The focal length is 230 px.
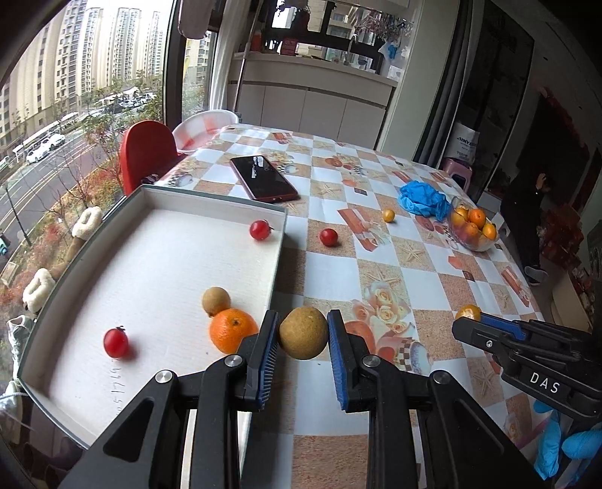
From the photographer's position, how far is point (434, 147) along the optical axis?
134.4 cm

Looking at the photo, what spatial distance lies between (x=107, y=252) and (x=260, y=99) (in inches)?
61.73

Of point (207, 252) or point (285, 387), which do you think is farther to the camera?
point (207, 252)

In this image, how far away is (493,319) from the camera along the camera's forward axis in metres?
0.13

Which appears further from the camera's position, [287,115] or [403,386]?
[287,115]

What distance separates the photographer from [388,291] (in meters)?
0.25

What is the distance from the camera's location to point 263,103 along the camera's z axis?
1343 millimetres

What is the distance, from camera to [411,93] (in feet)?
3.67

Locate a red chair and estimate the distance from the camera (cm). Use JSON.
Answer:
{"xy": [145, 154], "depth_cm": 69.8}

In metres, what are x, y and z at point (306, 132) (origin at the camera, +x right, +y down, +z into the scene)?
(0.017, -0.896, 1.500)

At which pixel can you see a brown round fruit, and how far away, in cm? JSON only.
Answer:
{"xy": [303, 333], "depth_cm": 10.0}

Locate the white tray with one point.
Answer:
(273, 258)

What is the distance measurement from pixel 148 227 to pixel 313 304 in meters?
0.22

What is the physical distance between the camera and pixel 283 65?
3.738 feet

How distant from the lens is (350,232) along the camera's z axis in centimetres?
31.4

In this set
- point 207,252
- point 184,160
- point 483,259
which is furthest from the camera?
point 184,160

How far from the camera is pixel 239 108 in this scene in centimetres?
136.0

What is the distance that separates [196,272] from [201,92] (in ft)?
5.86

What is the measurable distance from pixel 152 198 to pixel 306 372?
28.5cm

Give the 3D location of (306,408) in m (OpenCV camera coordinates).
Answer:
(0.002, 0.115, 0.149)
